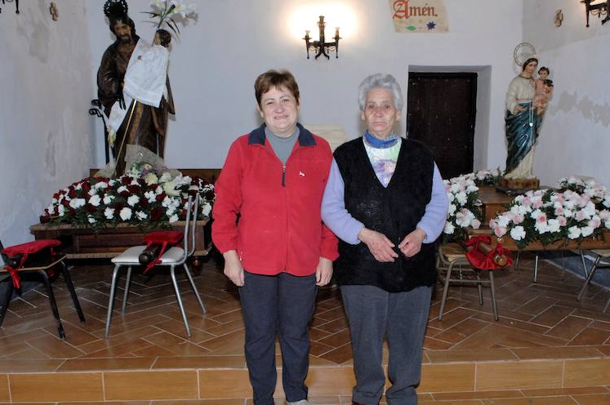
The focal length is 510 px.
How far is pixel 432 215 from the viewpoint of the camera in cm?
231

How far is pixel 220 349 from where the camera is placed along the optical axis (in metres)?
3.21

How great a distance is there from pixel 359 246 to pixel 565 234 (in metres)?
2.22

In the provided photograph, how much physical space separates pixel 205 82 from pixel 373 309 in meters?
4.99

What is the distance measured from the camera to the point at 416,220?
2.31 m

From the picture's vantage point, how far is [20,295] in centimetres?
439

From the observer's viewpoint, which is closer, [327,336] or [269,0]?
[327,336]

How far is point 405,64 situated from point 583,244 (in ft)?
11.9

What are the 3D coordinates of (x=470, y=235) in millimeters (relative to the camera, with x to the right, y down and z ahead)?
(1285, 256, 3922)

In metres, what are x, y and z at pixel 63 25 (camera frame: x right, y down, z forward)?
(-2.62, -1.92, 5.75)

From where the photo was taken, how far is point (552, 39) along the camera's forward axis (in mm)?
5720

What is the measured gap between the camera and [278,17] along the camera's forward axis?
655 centimetres

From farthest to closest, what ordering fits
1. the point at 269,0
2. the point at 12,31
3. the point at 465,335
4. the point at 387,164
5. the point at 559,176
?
the point at 269,0, the point at 559,176, the point at 12,31, the point at 465,335, the point at 387,164

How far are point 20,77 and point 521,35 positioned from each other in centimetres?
574

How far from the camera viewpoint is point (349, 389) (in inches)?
115

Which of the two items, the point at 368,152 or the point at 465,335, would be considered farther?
the point at 465,335

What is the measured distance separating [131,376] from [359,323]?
56.4 inches

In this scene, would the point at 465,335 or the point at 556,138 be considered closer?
the point at 465,335

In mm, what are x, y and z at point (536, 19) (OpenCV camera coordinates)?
(2815, -2232, 6176)

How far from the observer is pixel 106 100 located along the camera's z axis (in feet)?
16.6

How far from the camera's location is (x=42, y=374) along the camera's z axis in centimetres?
294

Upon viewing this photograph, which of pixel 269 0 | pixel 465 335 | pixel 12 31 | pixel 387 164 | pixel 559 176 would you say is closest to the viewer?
pixel 387 164

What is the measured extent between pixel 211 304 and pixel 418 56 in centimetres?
432
